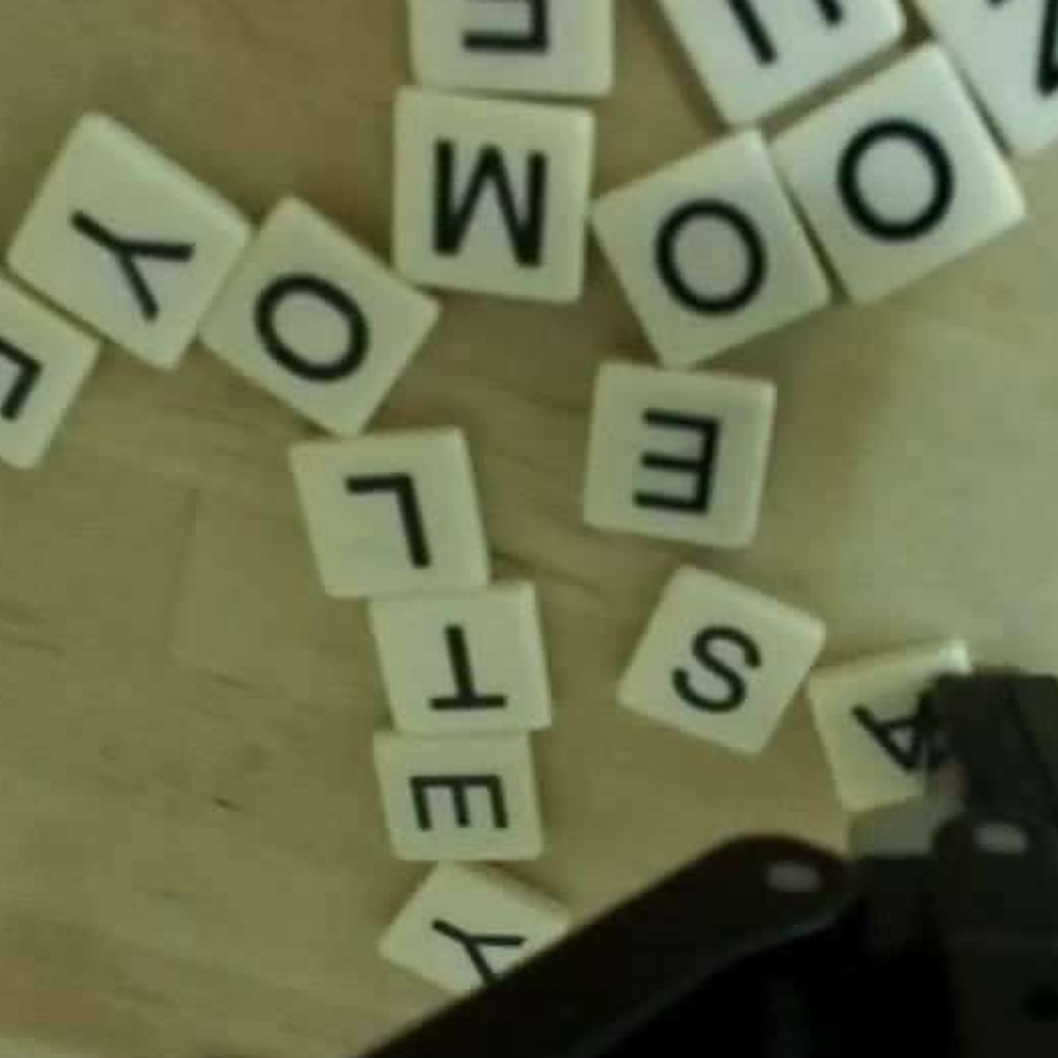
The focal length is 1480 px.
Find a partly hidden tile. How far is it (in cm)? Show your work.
Pixel: (699, 231)
Edges: (670, 166), (750, 340)
Span in pixels = sqrt((750 - 670)**2 + (340 - 166)**2) = 192 px
Physical span ~ 1.9 cm
Depth = focal length * physical span / span in pixels = 1480 * 1.9 / 192 = 14.6 cm
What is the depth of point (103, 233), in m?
0.15
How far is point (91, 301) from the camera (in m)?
0.15
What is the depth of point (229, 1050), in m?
0.21
